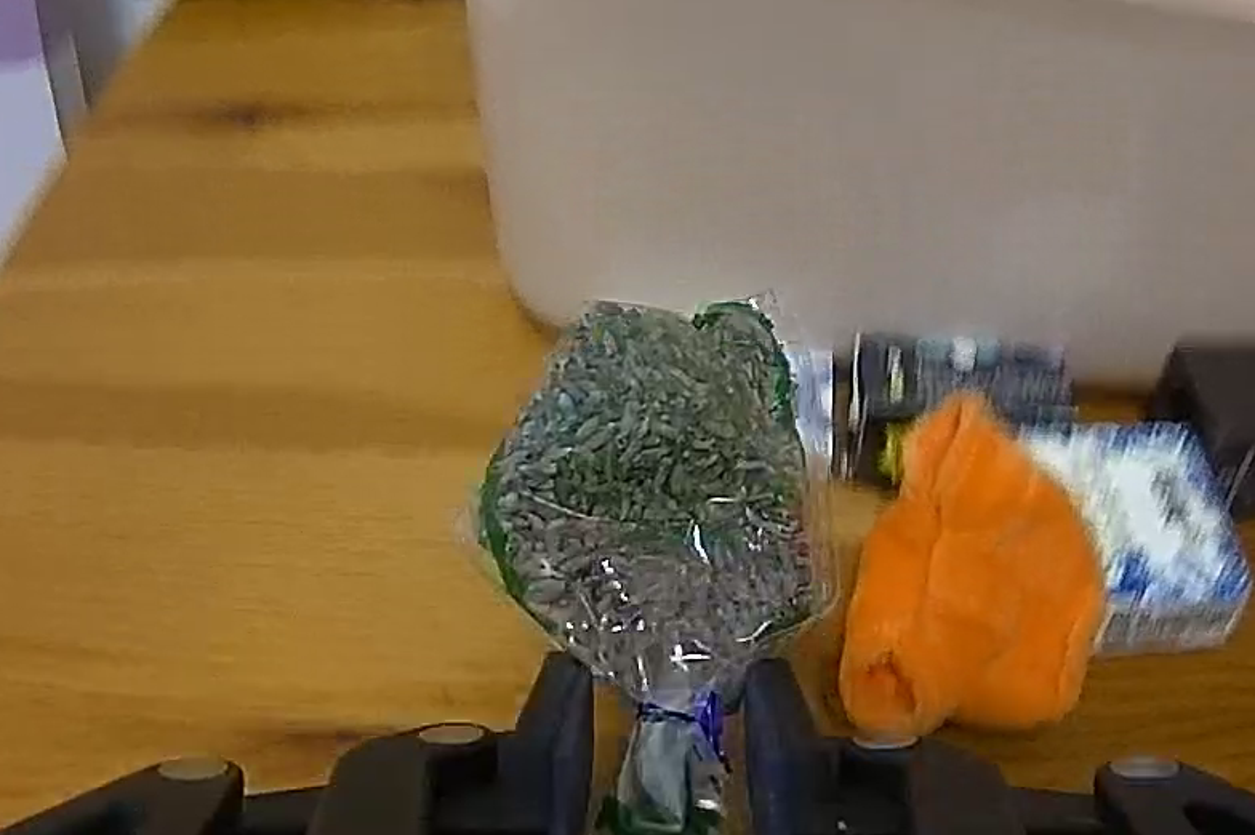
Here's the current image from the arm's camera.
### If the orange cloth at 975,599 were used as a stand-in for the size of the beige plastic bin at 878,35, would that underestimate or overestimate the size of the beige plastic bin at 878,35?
Underestimate.

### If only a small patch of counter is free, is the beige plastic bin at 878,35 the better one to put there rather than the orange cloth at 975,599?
No.

